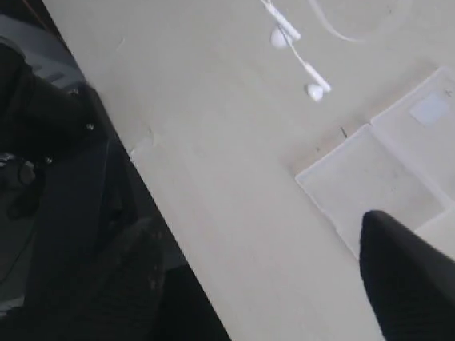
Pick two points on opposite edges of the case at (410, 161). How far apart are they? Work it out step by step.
Real span ~ 11.1 cm
Edges: (376, 115), (446, 209)
Span in the image = sqrt((446 - 376)**2 + (209 - 115)**2) = 117 px
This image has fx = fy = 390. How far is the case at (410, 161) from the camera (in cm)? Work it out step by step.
Distance from the camera = focal length * real span / span in the image = 390 * 11.1 / 117 = 37.0 cm
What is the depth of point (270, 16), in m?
0.512
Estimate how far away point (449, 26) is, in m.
0.420
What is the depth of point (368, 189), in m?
0.386
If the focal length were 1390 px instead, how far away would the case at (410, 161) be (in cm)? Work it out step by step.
Distance from the camera = focal length * real span / span in the image = 1390 * 11.1 / 117 = 131.9 cm
